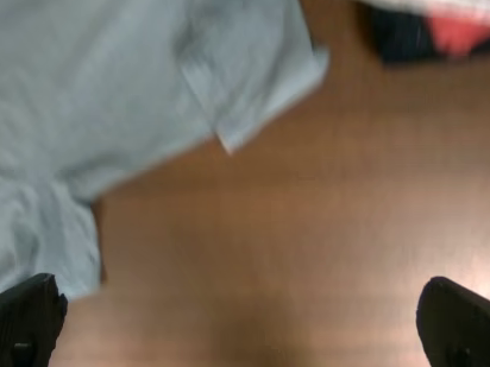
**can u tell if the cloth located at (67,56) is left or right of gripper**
left

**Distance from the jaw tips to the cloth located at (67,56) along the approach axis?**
approx. 35 cm

